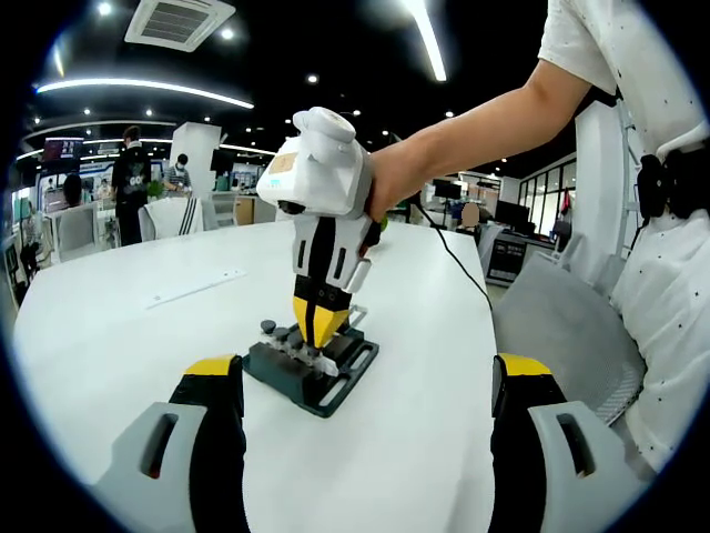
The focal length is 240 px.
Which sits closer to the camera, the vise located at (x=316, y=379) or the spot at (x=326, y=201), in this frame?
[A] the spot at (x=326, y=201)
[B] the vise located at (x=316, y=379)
A
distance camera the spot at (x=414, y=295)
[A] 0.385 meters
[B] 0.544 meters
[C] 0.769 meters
B
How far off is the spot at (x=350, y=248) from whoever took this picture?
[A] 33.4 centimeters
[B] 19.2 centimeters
B
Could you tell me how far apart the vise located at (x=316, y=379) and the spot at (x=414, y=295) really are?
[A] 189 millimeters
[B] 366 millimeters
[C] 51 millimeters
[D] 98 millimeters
B
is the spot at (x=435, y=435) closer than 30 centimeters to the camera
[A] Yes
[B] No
A
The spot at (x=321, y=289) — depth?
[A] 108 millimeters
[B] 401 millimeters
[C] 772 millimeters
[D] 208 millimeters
D
